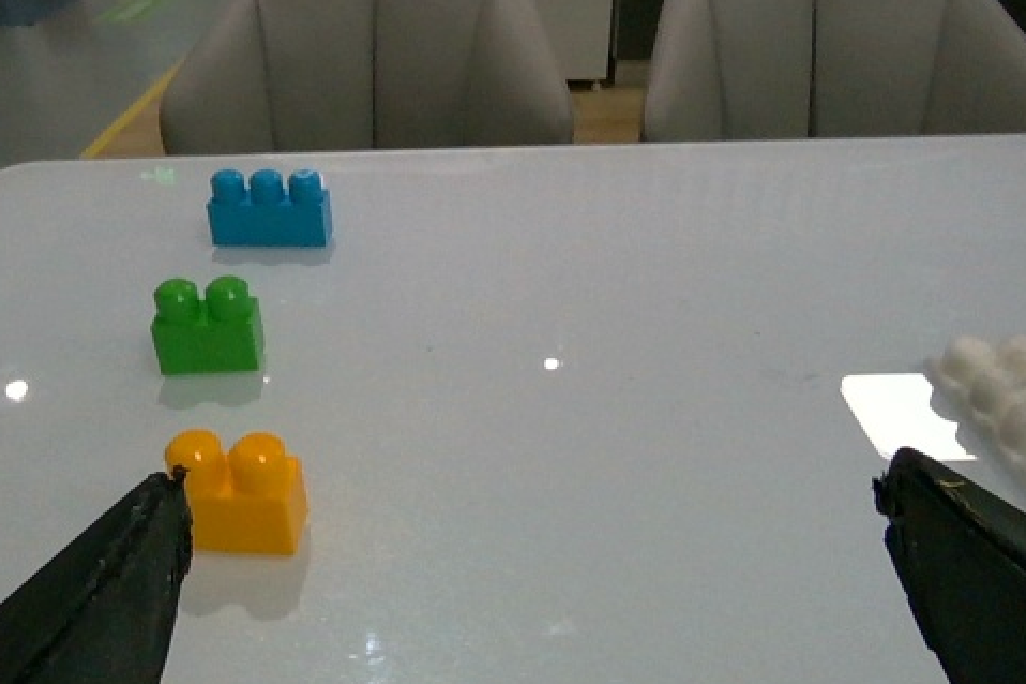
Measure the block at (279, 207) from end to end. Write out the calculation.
Actual span ≈ 9.7 cm
Edge pixels: (208, 207), (328, 207)
Span in the image = 328 − 208 = 120 px
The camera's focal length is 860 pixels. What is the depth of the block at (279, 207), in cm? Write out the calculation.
Distance = focal length × actual span / span in the image = 860 × 9.7 / 120 = 69.5 cm
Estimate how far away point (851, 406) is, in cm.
50.2
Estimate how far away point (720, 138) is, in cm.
101.7
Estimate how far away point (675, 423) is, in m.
0.499
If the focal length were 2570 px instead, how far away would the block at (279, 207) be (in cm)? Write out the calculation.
Distance = focal length × actual span / span in the image = 2570 × 9.7 / 120 = 207.7 cm
